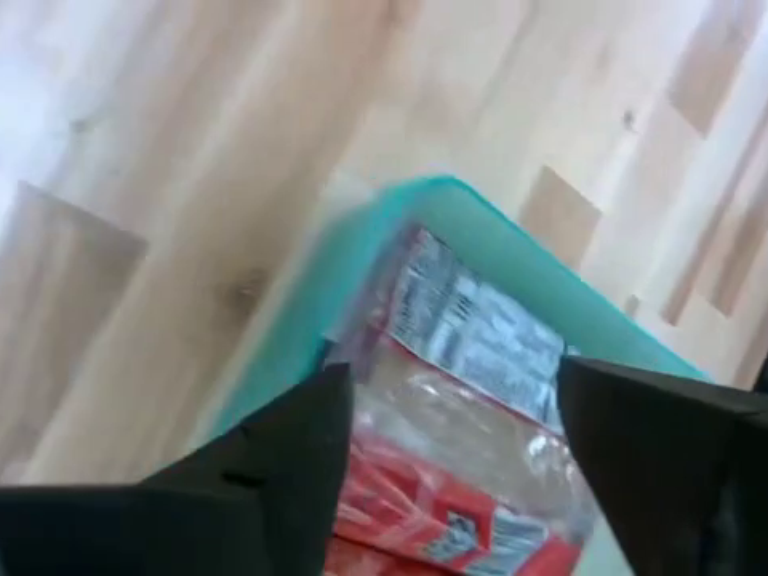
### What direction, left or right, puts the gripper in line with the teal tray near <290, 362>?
left

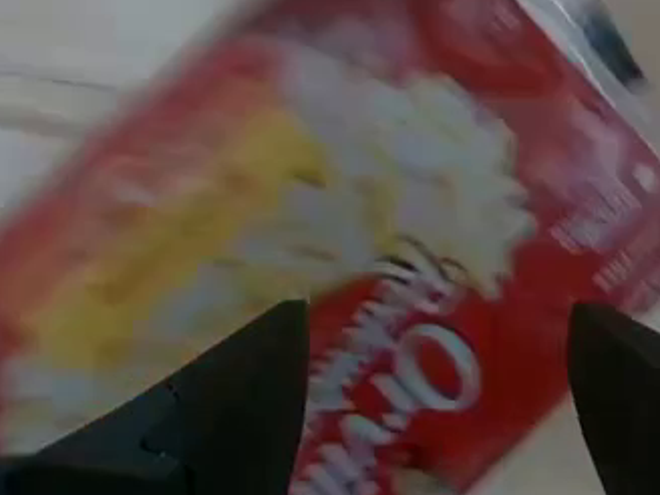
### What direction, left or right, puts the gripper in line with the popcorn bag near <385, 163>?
left

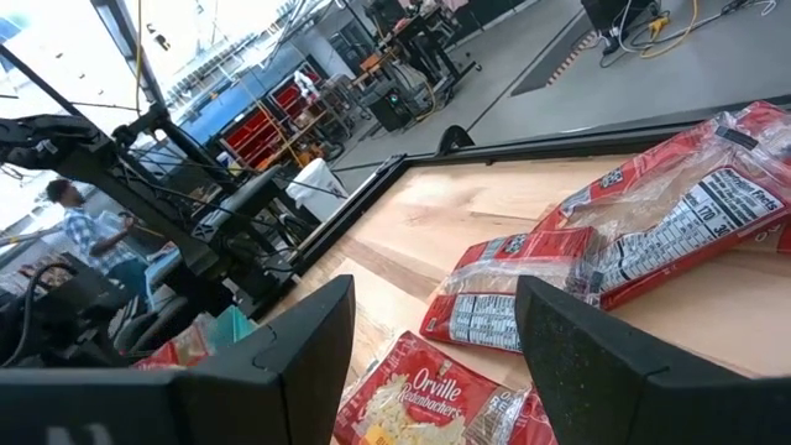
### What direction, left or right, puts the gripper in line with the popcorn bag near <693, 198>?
right

